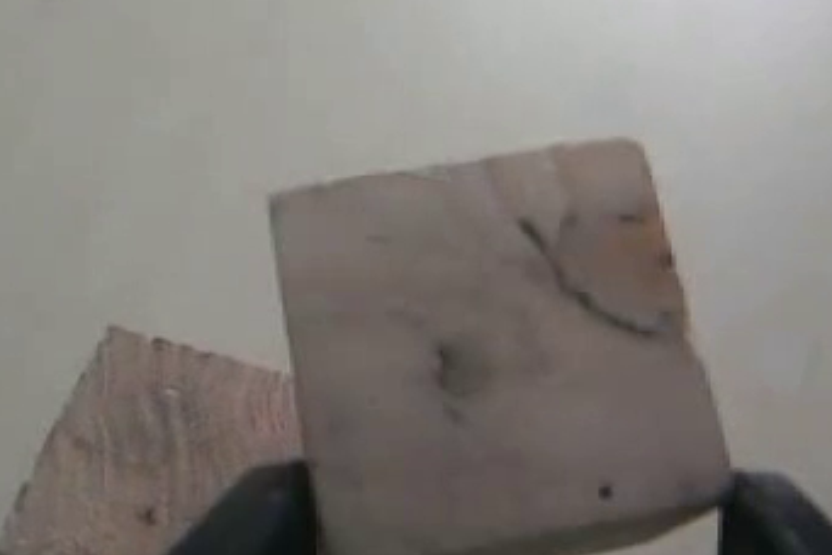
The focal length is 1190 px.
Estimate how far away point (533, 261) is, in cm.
12.0
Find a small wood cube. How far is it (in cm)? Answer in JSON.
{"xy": [507, 407], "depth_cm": 11.5}
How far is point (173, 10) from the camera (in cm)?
51.8
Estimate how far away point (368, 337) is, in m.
0.117
